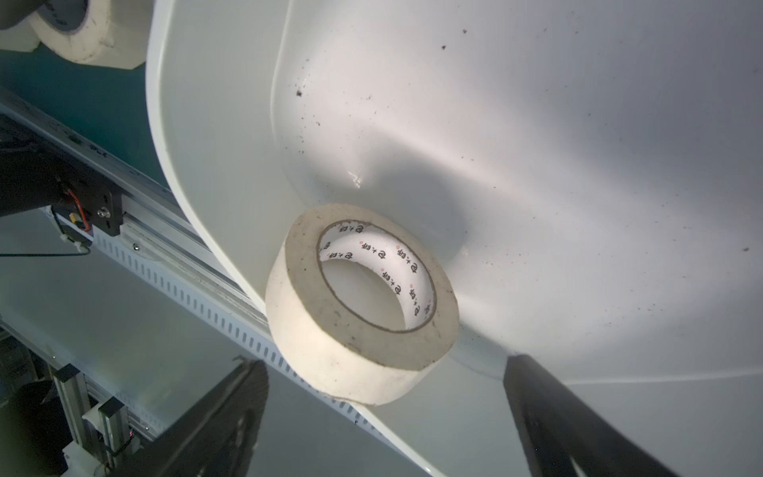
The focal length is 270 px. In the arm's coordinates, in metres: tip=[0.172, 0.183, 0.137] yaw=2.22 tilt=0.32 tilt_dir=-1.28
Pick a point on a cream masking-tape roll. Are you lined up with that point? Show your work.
Cream masking-tape roll: at (364, 363)
Where the gripper would land: (425, 258)
Gap right in the picture: about -0.012 m
Gap up in the picture: about -0.010 m
Picture right, in the arm's axes = (cos(yaw), sin(yaw)) = (cos(2.22), sin(2.22)) = (-0.605, 0.797)
Picture up, in the arm's axes = (-sin(yaw), cos(yaw)) = (-0.797, -0.605)
Move = gap right * picture right + gap up * picture up = -0.012 * (-0.605, 0.797) + (-0.010) * (-0.797, -0.605) = (0.015, -0.004) m
Goal = tip + move = (0.172, 0.183) + (0.015, -0.004) = (0.187, 0.179) m
Distance to move = sqrt(0.015^2 + (-0.004)^2) = 0.016 m
Lined up (within 0.02 m)? 0.016 < 0.02, so yes
